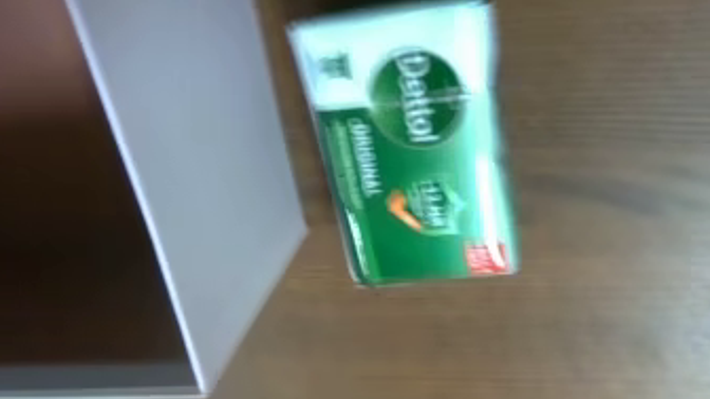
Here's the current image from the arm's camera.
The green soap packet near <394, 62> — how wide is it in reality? Around 5.3 cm
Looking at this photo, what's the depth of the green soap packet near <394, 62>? Around 19.0 cm
